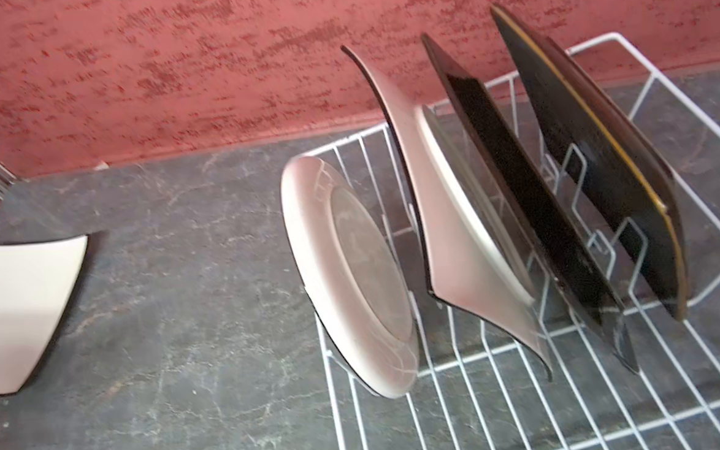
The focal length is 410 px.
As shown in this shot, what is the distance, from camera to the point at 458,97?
0.851ft

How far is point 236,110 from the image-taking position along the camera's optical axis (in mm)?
617

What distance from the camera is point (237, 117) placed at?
62.8cm

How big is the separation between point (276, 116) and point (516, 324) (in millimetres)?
483

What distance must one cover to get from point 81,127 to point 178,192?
0.21 m

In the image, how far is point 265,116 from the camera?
0.63 metres

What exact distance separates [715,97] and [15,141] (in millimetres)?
1004

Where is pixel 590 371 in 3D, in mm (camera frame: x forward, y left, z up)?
(358, -194, -117)

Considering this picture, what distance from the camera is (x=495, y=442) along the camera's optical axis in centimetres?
34.2

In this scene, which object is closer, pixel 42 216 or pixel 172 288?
pixel 172 288

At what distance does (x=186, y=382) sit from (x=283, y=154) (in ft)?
1.04

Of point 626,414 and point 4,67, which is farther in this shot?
point 4,67

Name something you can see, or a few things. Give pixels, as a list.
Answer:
- glossy black square plate (514, 192)

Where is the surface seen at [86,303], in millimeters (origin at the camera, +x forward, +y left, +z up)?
(529, 370, -99)

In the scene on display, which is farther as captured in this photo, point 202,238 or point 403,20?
point 202,238

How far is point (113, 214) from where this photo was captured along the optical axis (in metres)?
0.62

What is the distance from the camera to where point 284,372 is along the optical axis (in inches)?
16.39

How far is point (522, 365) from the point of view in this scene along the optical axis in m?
0.37
